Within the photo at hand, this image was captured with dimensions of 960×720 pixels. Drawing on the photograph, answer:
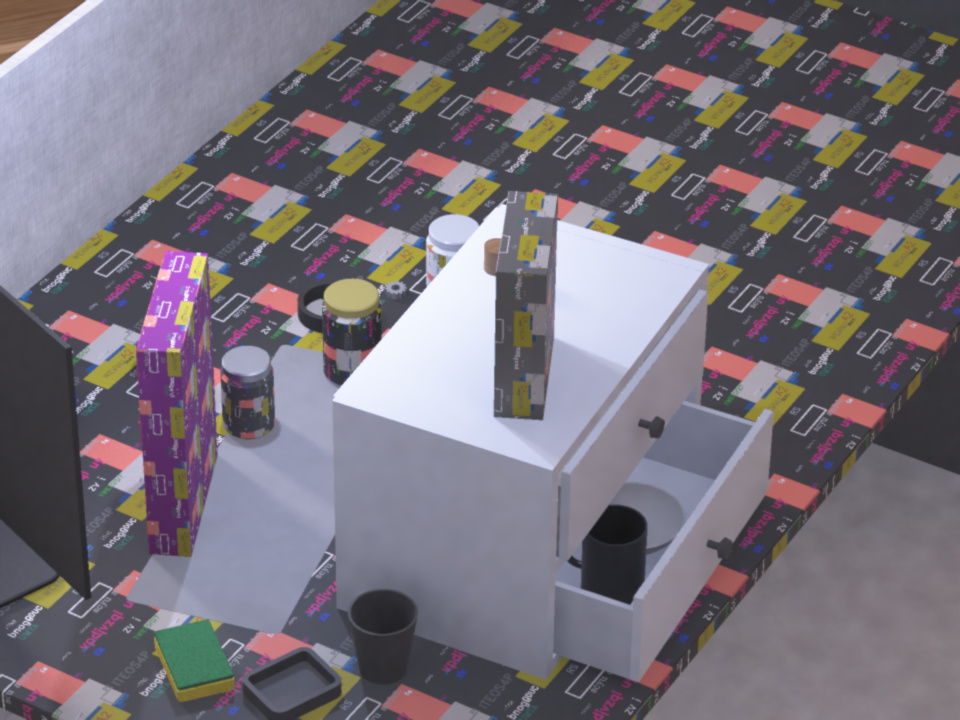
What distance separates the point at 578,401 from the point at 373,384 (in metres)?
0.245

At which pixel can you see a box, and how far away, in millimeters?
(525,305), 3923 millimeters

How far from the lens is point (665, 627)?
415.4cm

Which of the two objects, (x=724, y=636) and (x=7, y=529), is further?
(x=724, y=636)

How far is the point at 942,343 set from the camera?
4.693 meters

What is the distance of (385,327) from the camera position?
4708 millimetres

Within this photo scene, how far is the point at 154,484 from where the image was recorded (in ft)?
13.952

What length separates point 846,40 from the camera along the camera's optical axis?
5.307 meters

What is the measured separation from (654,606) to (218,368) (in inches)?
32.71

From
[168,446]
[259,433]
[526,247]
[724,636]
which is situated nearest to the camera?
[526,247]

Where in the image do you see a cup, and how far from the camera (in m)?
[383, 634], 4.074 m

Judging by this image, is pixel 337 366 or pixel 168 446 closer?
pixel 168 446

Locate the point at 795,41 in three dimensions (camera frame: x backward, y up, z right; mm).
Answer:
(-5303, 492, 488)

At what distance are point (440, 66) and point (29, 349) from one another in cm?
148.2

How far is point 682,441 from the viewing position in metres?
4.408

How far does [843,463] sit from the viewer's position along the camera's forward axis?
176.57 inches

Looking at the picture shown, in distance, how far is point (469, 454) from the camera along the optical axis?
3995mm

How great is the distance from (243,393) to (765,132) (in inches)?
41.23

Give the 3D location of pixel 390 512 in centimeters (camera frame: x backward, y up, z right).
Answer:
(-410.9, -18.3, -10.7)
